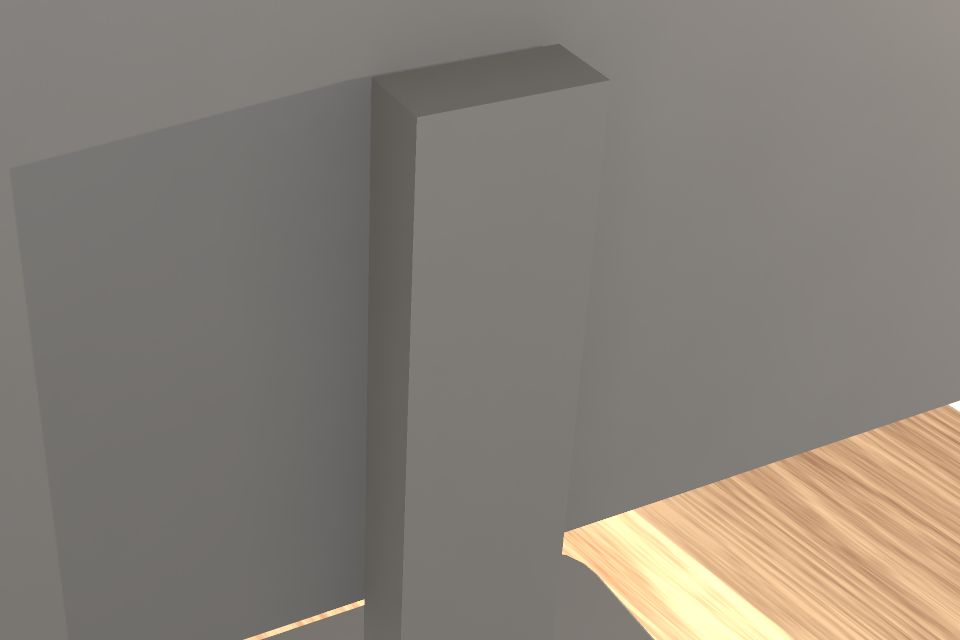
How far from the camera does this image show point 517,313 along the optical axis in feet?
1.400

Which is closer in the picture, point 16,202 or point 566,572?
point 16,202

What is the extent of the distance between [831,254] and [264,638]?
259mm

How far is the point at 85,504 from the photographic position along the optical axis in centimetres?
42.1

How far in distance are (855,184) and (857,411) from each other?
0.100 meters

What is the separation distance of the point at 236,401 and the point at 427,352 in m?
0.055

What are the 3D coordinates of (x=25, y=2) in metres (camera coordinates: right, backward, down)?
(-0.099, -0.344, -0.069)

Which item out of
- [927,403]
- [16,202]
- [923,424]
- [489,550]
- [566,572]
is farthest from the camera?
[923,424]

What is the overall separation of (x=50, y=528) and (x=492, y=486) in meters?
0.123

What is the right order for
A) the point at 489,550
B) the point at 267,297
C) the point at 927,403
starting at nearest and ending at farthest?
the point at 267,297
the point at 489,550
the point at 927,403

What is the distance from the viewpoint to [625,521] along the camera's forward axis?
2.267 feet

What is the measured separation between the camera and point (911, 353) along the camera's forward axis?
570 millimetres

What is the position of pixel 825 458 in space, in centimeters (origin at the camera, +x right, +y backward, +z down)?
(16.0, -73.6, 6.4)

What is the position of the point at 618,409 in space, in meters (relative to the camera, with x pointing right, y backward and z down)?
(0.044, -0.507, 0.029)

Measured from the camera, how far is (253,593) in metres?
0.468

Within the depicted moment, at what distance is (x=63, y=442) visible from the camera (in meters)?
0.408

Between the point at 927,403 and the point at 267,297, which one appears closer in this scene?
the point at 267,297

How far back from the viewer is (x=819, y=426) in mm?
565

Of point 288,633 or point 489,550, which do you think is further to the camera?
point 288,633

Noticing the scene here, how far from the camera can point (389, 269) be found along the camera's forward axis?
41.4cm

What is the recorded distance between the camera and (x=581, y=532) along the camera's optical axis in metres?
0.683

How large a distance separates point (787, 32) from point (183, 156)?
0.184 meters

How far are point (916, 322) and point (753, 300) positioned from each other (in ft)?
0.272
